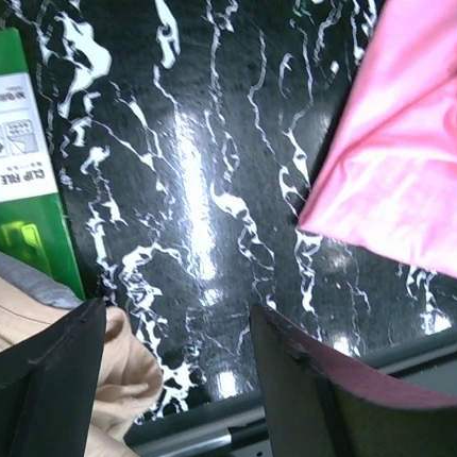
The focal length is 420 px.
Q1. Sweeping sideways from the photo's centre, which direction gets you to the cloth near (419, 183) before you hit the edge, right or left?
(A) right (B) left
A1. A

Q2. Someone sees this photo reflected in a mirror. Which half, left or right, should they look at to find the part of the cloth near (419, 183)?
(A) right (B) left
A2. B

